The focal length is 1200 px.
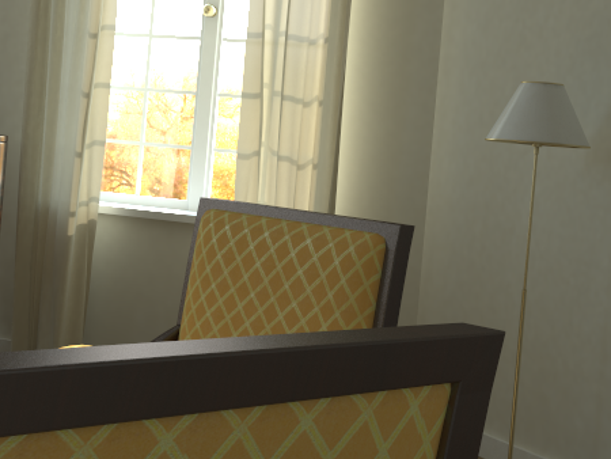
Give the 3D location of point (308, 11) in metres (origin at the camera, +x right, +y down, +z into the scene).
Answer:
(0.02, -1.02, 5.61)

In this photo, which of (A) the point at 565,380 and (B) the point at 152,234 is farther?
(B) the point at 152,234

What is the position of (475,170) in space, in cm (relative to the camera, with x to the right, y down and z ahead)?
(75, -26, 538)

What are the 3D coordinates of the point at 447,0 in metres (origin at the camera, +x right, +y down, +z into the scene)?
(0.66, -1.06, 5.61)

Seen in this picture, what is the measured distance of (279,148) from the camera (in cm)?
570

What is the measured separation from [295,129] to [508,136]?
144 cm

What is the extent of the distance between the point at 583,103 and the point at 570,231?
0.50 m

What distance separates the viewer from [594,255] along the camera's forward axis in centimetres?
474

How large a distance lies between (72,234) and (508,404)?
2218 mm

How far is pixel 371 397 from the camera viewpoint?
96cm

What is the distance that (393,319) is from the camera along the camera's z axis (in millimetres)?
2585

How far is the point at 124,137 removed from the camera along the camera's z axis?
6.43 metres

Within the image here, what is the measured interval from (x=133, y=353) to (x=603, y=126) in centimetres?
416

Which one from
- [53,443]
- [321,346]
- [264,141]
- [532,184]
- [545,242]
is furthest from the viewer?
[264,141]

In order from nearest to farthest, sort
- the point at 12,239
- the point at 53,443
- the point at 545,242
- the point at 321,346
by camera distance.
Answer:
the point at 53,443
the point at 321,346
the point at 545,242
the point at 12,239

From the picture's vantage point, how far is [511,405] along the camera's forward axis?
5.13 meters

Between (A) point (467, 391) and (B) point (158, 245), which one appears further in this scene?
(B) point (158, 245)

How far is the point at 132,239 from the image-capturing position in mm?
6093

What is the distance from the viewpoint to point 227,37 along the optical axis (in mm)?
6250

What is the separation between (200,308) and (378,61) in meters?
3.04

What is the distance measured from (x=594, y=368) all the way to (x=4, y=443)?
4.23m

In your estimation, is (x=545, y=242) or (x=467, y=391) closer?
(x=467, y=391)

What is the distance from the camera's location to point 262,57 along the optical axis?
225 inches
